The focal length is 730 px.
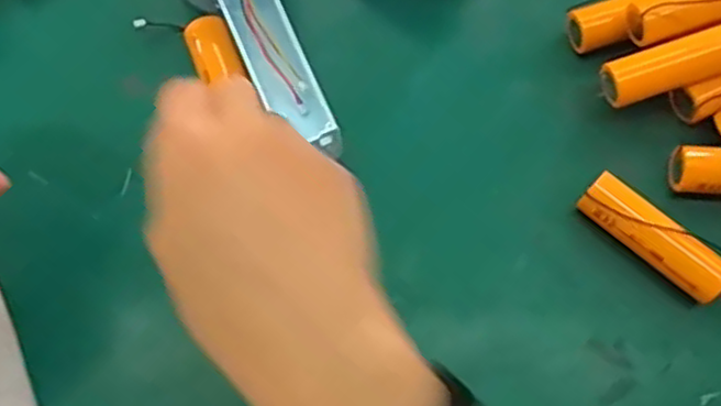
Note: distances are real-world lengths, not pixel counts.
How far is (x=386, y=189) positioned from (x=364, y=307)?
4.93 inches

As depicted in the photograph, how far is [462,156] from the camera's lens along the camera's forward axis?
0.35 meters

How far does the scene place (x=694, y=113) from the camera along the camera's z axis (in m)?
0.34

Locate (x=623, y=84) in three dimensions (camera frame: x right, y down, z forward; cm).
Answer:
(12.3, -5.5, 33.2)

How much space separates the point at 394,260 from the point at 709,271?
13.9 centimetres

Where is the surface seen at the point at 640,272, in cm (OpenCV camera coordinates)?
(13.1, 3.2, 33.4)

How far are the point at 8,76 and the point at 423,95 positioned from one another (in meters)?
0.21

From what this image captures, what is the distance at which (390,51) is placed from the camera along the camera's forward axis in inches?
14.39

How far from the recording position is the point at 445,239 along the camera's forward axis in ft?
1.10

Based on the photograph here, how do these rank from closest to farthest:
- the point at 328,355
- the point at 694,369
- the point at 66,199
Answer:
the point at 328,355, the point at 694,369, the point at 66,199

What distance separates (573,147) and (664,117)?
5.0 cm

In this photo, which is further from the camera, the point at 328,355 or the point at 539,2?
the point at 539,2

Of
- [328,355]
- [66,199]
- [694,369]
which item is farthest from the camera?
[66,199]

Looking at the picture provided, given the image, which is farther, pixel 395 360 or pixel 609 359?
pixel 609 359

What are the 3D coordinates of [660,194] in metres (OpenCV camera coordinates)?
(0.145, -0.004, 0.345)

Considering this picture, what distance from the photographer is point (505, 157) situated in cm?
35.2

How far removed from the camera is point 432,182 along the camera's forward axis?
0.34 metres

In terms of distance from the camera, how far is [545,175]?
1.147 ft

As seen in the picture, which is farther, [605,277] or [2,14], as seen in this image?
[2,14]

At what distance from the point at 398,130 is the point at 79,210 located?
6.08 inches

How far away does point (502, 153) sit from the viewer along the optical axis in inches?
13.88

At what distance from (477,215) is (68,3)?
23.5 cm

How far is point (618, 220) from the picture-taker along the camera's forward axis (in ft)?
1.06
